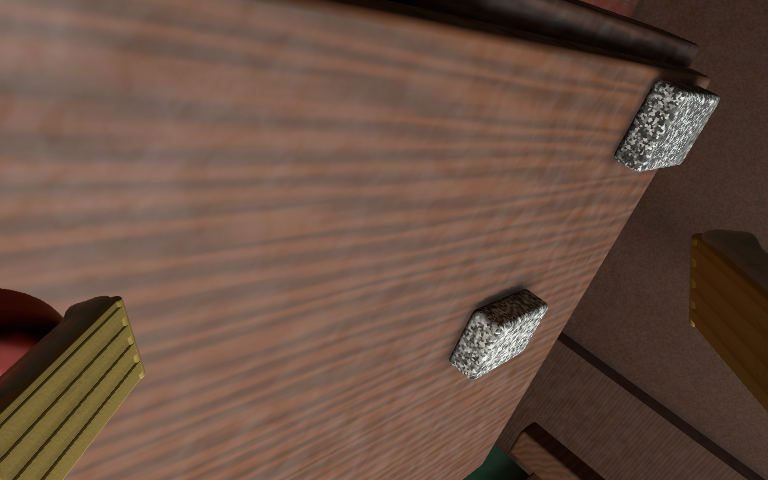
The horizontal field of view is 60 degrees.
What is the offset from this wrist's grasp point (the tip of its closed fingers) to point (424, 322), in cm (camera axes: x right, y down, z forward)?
(4.6, 8.6, 65.2)

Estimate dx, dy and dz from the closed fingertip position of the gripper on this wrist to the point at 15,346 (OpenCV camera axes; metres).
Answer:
(-0.093, 0.008, -0.011)

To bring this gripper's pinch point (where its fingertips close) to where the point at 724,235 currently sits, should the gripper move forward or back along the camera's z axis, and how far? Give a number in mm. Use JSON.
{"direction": "back", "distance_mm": 20}

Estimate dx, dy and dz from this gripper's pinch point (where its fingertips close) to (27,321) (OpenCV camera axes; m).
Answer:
(-0.090, 0.002, -0.011)

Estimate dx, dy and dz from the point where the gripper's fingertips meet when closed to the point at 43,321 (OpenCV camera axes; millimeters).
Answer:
(-89, 3, -7)

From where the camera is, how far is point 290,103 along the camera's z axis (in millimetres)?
439

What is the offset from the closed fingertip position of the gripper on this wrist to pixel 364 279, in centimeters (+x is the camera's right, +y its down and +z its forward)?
(-2.3, 2.1, 47.7)

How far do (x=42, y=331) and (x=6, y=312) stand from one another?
0.010 meters

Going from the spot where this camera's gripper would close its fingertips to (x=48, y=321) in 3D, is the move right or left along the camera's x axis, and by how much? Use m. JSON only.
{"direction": "left", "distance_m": 0.088}

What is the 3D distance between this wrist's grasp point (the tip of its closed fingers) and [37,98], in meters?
0.237

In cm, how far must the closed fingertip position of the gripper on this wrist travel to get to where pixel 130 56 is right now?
24.0

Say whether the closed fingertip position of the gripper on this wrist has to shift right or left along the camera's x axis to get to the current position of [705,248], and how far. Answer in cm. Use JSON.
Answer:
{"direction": "right", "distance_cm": 7.0}

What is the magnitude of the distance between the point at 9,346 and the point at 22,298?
1.3 cm

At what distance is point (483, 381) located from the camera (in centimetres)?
118.0

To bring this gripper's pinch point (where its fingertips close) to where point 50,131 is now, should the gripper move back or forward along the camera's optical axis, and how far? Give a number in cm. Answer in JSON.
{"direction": "forward", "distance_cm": 15.7}

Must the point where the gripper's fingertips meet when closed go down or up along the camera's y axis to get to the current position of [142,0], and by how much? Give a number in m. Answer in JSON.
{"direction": "up", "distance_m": 0.135}

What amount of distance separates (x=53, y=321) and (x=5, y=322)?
0.014m

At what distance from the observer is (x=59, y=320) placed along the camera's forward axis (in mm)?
171

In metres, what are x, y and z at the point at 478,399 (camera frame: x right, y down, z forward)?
(0.175, 0.296, 1.224)

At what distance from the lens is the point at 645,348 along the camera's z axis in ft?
10.092
